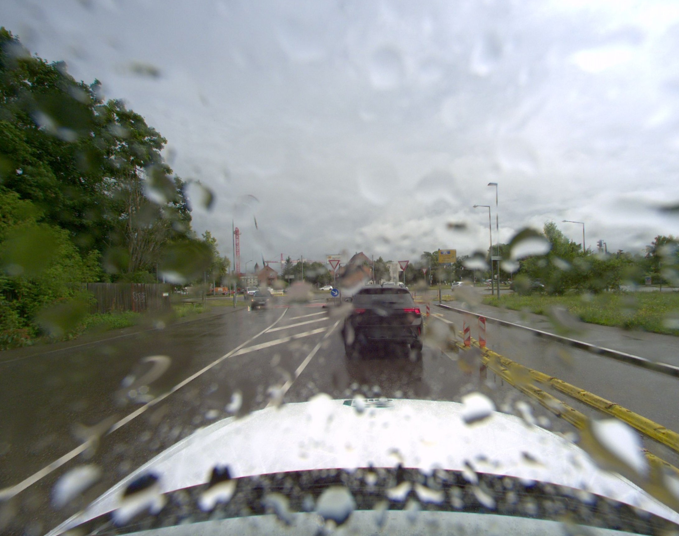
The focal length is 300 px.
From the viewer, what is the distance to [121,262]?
19860mm

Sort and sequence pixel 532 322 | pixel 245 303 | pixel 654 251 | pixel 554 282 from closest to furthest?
pixel 532 322 → pixel 554 282 → pixel 245 303 → pixel 654 251

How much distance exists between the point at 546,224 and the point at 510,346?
22.7 meters

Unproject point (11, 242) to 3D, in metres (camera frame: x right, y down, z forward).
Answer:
(-11.84, -0.86, 12.07)

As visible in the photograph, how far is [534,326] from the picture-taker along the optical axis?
905 centimetres

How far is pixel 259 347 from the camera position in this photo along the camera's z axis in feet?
26.3

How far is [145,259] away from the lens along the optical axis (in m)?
18.1

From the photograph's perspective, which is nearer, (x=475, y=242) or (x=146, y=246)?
(x=146, y=246)

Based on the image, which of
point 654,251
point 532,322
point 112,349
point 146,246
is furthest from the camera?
point 654,251

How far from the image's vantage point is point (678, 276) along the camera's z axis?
69.0 ft

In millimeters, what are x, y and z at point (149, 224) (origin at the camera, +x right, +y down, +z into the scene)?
(-10913, -2429, 18676)

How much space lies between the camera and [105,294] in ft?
47.4

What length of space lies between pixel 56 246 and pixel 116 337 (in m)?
6.22

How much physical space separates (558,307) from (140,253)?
20.9 meters

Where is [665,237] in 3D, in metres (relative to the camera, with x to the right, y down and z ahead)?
(77.55, -7.25, 65.56)

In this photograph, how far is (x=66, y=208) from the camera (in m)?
16.1

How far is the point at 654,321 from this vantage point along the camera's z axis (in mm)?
7335

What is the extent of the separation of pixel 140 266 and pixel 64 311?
8258 mm

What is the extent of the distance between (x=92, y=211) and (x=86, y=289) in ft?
19.4

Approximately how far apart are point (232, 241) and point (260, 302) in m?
12.0

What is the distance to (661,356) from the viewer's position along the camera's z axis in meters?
4.94

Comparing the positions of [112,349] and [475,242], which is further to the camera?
[475,242]

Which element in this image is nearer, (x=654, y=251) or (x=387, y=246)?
(x=387, y=246)
